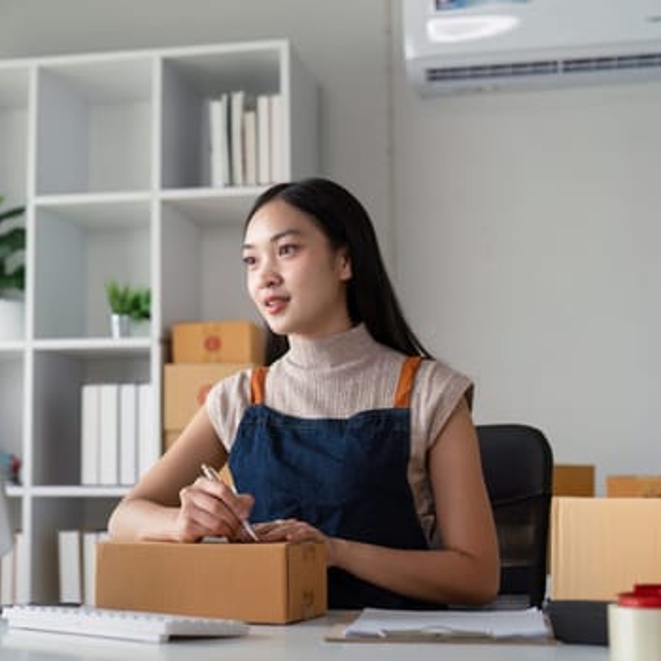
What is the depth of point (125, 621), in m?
1.254
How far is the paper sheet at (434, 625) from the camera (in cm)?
127.6
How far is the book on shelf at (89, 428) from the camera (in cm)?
361.5
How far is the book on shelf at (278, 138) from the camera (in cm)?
354.1
